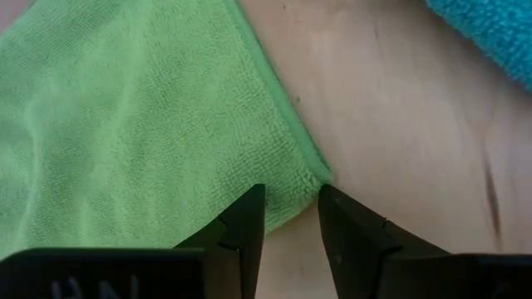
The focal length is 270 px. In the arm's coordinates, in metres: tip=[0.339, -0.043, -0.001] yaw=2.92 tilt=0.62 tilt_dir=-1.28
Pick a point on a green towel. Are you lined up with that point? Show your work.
Green towel: at (150, 123)
Going straight down, the gripper lands at: (295, 199)
Offset right in the picture ≈ -0.078 m
Offset up in the picture ≈ 0.041 m
Picture right, in the arm's axes = (cos(yaw), sin(yaw)) = (cos(2.92), sin(2.92)) = (-0.976, 0.220)
Picture up, in the arm's axes = (-sin(yaw), cos(yaw)) = (-0.220, -0.976)
Move = offset right * picture right + offset up * picture up = -0.078 * (-0.976, 0.220) + 0.041 * (-0.220, -0.976) = (0.067, -0.057) m
Target = tip + move = (0.339, -0.043) + (0.067, -0.057) = (0.406, -0.100) m
Length of the move = sqrt(0.067^2 + (-0.057)^2) = 0.088 m
Lined up (within 0.02 m)? 0.088 >= 0.02, so no
